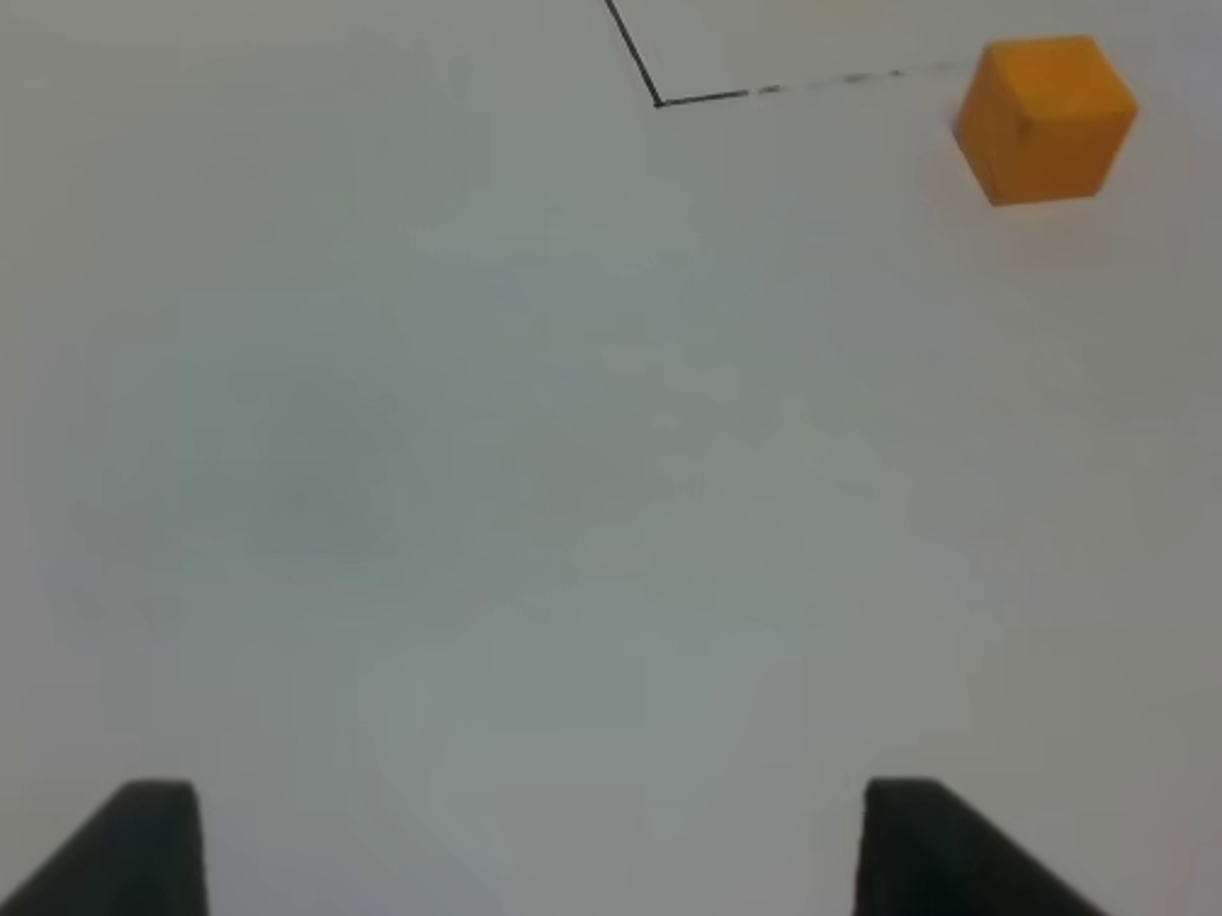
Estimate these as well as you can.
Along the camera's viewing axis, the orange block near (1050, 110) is 500 millimetres out.
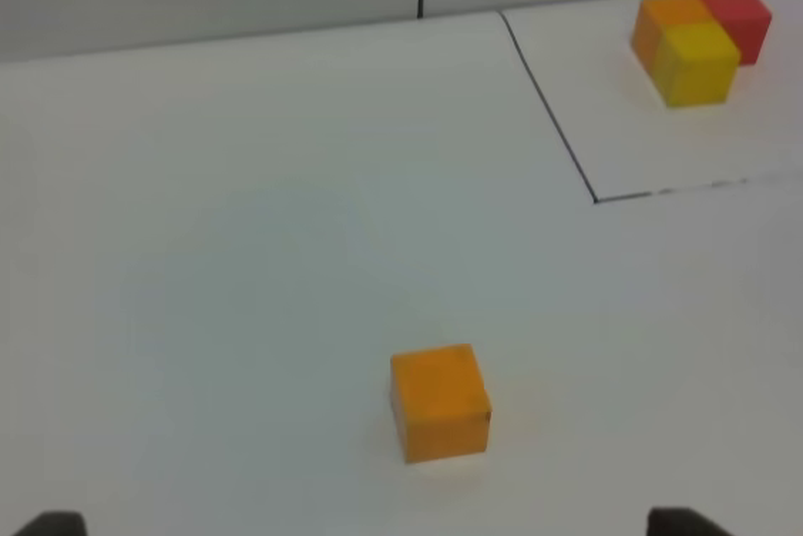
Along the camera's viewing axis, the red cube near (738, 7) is 618 millimetres out.
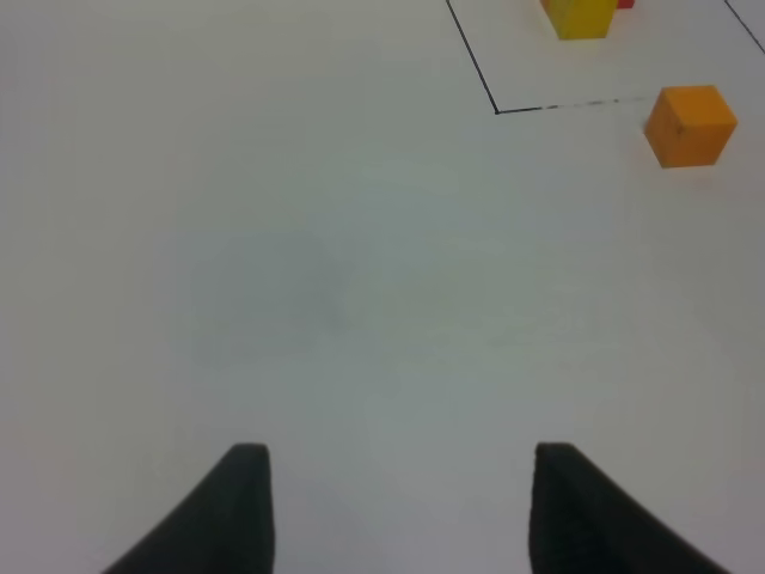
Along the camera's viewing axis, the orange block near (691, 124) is 493 millimetres out.
